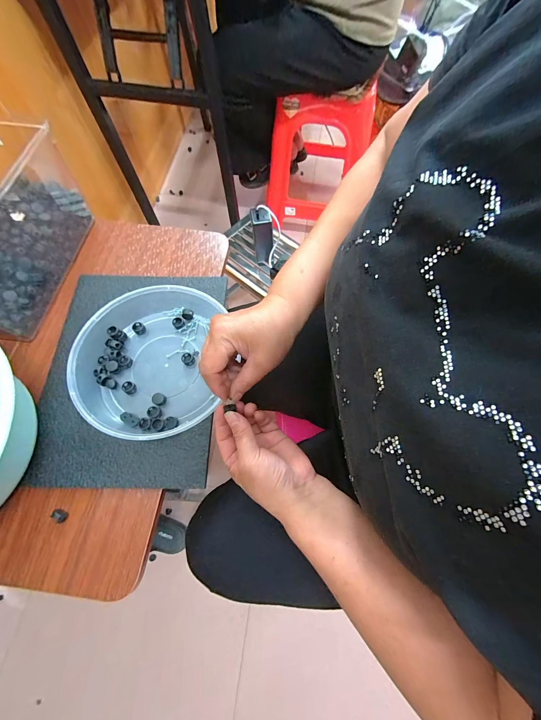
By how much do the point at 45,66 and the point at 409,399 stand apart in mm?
1464

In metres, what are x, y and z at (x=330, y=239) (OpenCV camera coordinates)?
(0.064, -0.122, 0.302)

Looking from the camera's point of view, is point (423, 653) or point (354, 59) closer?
point (423, 653)

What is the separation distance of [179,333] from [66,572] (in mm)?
347

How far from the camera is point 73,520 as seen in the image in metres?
0.376

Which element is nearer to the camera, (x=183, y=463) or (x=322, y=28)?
(x=183, y=463)

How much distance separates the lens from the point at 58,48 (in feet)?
3.339

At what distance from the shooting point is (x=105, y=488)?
0.378 m

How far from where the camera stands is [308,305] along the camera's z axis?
11.67 inches

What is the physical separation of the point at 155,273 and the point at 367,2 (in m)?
0.915

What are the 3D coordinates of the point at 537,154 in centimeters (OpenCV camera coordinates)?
(12.9, -9.7, 13.7)

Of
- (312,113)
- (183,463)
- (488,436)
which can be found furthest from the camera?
(312,113)

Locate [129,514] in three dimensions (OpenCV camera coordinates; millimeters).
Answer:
(-184, 206, 366)

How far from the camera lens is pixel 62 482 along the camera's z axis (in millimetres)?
385

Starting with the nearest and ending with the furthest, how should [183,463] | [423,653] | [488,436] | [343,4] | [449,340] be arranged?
[488,436] < [449,340] < [423,653] < [183,463] < [343,4]

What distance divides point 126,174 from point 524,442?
1573 mm

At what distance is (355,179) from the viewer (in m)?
0.324

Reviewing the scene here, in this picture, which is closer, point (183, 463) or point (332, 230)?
point (332, 230)

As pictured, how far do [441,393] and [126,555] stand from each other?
0.406m

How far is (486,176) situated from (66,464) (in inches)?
20.52

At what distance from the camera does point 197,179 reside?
1523mm

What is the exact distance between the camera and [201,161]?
62.12 inches

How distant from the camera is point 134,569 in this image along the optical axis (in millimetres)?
336
